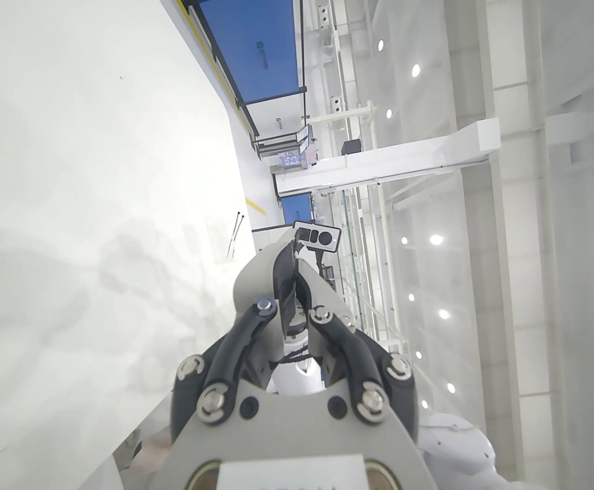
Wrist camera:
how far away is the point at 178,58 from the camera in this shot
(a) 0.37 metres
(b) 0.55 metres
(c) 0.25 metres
(a)

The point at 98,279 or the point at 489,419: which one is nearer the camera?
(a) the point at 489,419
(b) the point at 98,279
(b)

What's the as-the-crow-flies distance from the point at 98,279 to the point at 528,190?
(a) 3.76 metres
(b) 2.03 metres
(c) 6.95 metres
(a)

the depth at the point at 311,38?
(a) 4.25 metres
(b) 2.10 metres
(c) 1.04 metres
(a)

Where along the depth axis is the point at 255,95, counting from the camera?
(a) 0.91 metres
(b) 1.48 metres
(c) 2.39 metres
(c)

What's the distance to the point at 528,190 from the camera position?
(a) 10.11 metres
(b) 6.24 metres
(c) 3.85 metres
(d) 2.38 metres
(d)

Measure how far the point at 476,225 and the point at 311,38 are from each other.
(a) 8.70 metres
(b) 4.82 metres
(b)

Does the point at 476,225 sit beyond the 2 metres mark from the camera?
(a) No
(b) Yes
(b)

